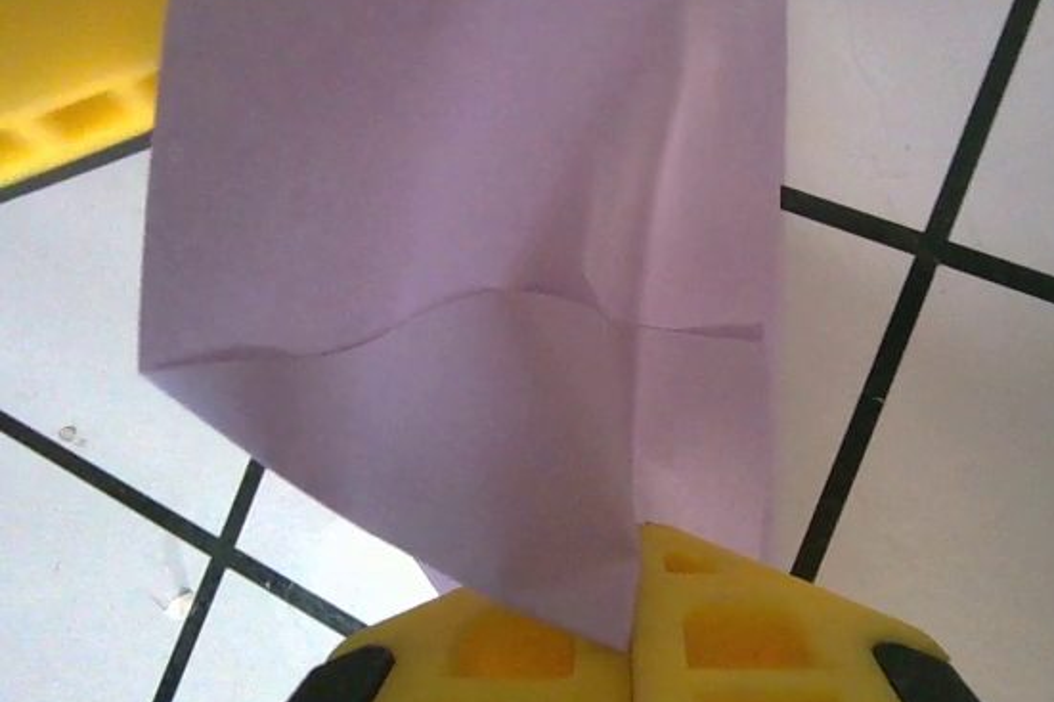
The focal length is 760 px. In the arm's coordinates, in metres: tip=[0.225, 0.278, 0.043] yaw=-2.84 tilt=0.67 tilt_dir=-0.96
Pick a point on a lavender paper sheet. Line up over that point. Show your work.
Lavender paper sheet: pixel (461, 238)
Where the gripper would land: (668, 533)
Gap right in the picture ≈ -0.035 m
Gap up in the picture ≈ 0.050 m
Picture right, in the arm's axes = (cos(yaw), sin(yaw)) = (cos(-2.84), sin(-2.84)) = (-0.955, -0.297)
Picture up, in the arm's axes = (-sin(yaw), cos(yaw)) = (0.297, -0.955)
Move = gap right × picture right + gap up × picture up = -0.035 × (-0.955, -0.297) + 0.050 × (0.297, -0.955) = (0.048, -0.037) m
New position = tip + move = (0.225, 0.278) + (0.048, -0.037) = (0.273, 0.241) m
Length of the move = √(0.048² + (-0.037)²) = 0.061 m
Lined up already (within 0.02 m)? 0.061 ≥ 0.02, so no
